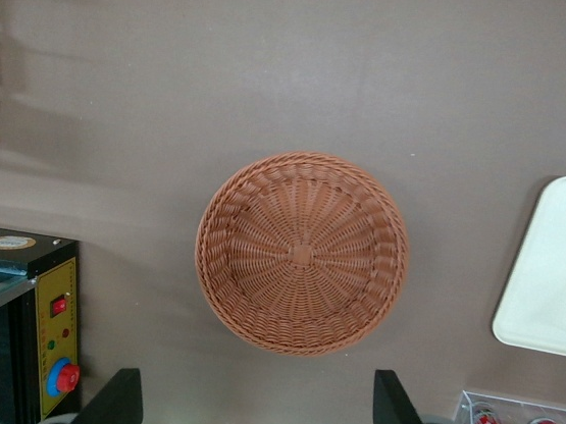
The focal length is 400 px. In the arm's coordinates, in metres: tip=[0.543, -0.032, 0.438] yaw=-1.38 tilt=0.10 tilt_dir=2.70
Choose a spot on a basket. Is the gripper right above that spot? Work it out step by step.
Basket: pixel (302, 252)
Going straight down, the gripper lands at: (297, 213)
Error right in the picture ≈ 0.007 m
Error up in the picture ≈ -0.057 m
Picture right, in the arm's axes = (cos(yaw), sin(yaw)) = (cos(-1.38), sin(-1.38)) = (0.190, -0.982)
Picture up, in the arm's axes = (-sin(yaw), cos(yaw)) = (0.982, 0.190)
Move = error right × picture right + error up × picture up = 0.007 × (0.190, -0.982) + (-0.057) × (0.982, 0.190) = (-0.055, -0.018) m
Goal = tip + move = (0.543, -0.032) + (-0.055, -0.018) = (0.488, -0.050) m
Distance to move = √((-0.055)² + (-0.018)²) = 0.058 m
Lined up (within 0.02 m)? 0.058 ≥ 0.02, so no
